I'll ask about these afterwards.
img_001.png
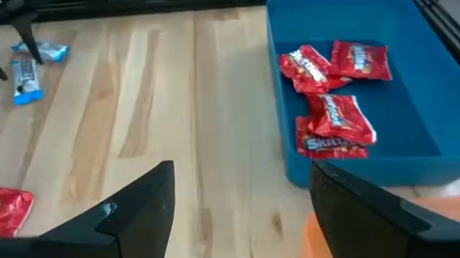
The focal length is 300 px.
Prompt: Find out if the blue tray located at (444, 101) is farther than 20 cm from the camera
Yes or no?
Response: Yes.

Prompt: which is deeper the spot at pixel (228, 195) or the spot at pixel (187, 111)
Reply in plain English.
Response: The spot at pixel (187, 111).

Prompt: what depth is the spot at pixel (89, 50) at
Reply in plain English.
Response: Close to 44.3 cm.

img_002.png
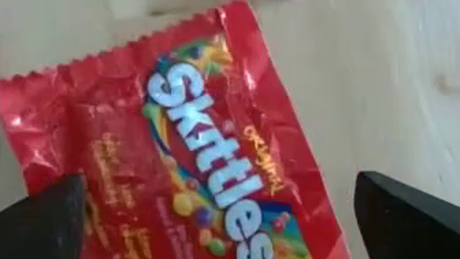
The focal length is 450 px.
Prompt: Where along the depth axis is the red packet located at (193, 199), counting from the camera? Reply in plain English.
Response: I'd estimate 11.2 cm.

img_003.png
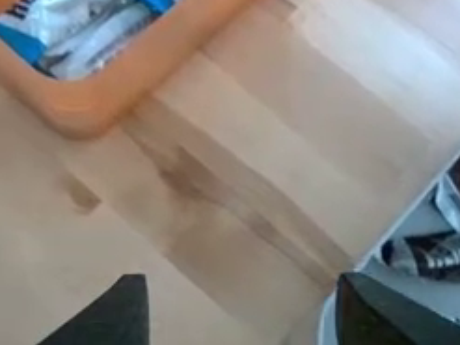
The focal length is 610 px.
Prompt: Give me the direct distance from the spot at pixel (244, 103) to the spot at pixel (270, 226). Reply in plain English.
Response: The distance is about 6.2 cm.

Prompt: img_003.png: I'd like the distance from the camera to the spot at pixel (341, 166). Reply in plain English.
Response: 29.1 cm, roughly.

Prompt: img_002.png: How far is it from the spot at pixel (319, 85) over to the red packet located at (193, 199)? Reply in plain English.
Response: The distance is about 5.2 cm.

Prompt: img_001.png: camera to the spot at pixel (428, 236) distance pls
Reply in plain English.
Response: It's roughly 5.9 cm from the lens.

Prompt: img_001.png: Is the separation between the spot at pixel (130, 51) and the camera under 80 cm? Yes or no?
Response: Yes.

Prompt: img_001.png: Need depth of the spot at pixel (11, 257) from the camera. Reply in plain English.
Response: 3.4 cm.

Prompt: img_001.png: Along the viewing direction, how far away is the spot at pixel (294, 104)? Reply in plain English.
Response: Somewhere near 36.5 cm.

